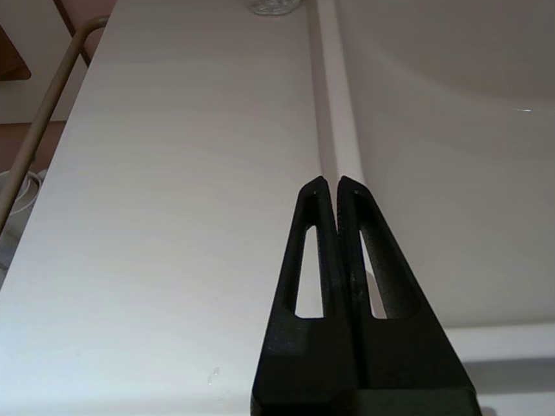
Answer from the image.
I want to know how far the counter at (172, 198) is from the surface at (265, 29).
25.3 cm
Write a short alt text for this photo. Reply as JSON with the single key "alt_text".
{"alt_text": "A black two-fingered gripper above a plain white surface, next to a raised edge and a smooth pale area."}
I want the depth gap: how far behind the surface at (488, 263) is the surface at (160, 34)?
14.8 cm
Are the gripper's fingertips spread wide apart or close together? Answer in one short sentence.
The fingertips are close together.
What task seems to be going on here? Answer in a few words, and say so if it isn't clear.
Unclear; nothing is being handled
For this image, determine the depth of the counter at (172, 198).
34.2 cm
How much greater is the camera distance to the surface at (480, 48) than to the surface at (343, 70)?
12.1 cm
